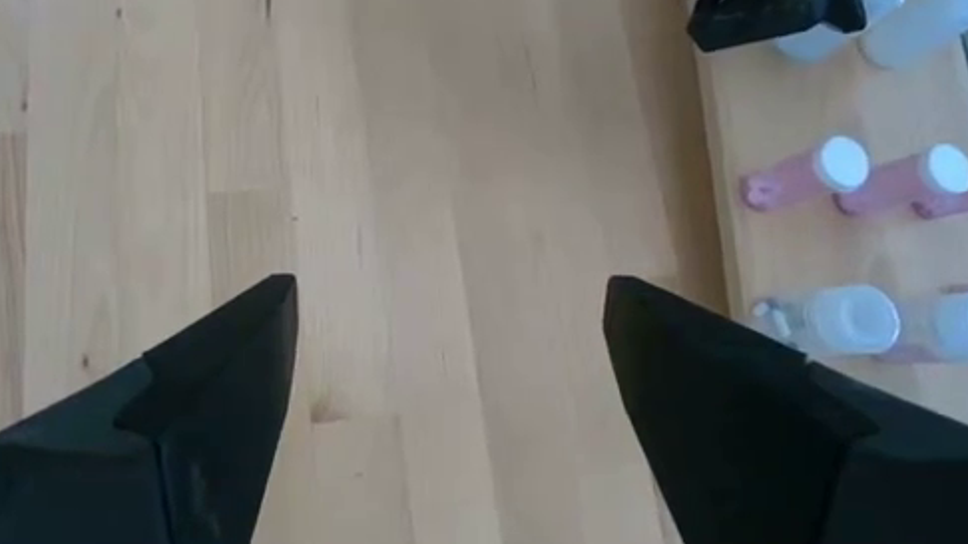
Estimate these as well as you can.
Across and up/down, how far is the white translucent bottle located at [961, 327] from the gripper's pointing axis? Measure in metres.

0.263 m to the right, 0.114 m down

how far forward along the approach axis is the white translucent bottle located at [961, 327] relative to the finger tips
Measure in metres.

approx. 0.176 m

